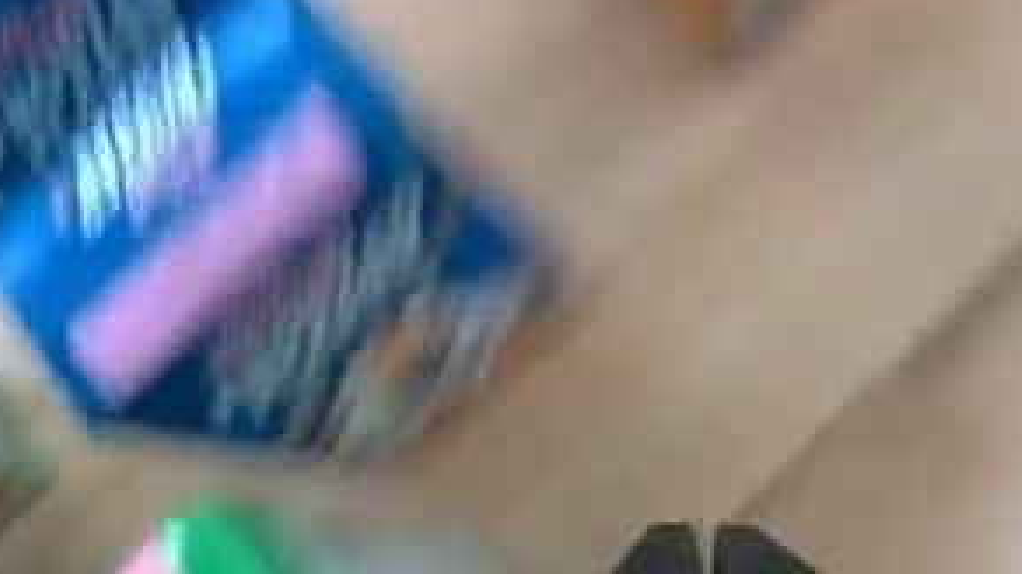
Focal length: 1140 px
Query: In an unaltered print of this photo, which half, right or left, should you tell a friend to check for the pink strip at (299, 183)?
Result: left
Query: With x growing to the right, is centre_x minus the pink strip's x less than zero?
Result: no
